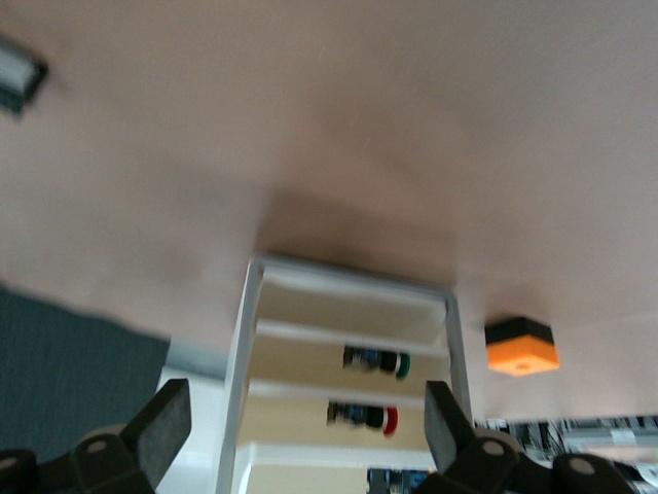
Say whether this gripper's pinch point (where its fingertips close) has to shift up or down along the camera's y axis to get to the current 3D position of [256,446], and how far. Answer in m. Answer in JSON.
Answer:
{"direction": "down", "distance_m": 0.132}

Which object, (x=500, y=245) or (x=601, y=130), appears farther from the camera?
(x=500, y=245)

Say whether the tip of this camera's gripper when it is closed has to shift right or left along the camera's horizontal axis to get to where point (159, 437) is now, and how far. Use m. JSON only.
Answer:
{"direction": "left", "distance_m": 0.043}

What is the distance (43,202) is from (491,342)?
0.640 meters

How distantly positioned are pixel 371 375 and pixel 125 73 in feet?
1.317

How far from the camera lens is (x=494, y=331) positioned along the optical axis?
64.0 centimetres

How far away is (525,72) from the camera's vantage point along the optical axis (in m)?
0.261

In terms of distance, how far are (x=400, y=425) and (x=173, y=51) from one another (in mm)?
437

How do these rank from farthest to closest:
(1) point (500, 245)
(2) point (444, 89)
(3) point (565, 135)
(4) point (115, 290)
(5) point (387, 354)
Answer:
1. (4) point (115, 290)
2. (5) point (387, 354)
3. (1) point (500, 245)
4. (3) point (565, 135)
5. (2) point (444, 89)

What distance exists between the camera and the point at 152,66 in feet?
0.917

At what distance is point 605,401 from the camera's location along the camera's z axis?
40.61 inches

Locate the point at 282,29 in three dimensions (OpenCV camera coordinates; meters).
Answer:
(-0.032, -0.140, 0.250)

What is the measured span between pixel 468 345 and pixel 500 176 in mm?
462

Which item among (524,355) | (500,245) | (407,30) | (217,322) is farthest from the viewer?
(217,322)

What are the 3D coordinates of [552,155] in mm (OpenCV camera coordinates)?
(179, -77, 321)

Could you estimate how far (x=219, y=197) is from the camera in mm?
404

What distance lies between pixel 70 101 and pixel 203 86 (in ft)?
0.375

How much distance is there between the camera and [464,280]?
1.697ft

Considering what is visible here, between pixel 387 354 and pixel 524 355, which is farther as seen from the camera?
pixel 524 355

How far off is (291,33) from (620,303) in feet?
1.799

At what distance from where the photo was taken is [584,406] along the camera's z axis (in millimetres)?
1085

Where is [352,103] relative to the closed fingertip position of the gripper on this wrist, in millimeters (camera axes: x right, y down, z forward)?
(25, -171, 130)

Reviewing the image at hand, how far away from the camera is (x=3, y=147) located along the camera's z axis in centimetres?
36.5

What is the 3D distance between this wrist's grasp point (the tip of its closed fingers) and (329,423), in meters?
0.320

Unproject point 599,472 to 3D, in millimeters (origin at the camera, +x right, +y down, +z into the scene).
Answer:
(64, 53, 94)

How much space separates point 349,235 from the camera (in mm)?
446

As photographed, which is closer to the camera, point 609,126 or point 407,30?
point 407,30
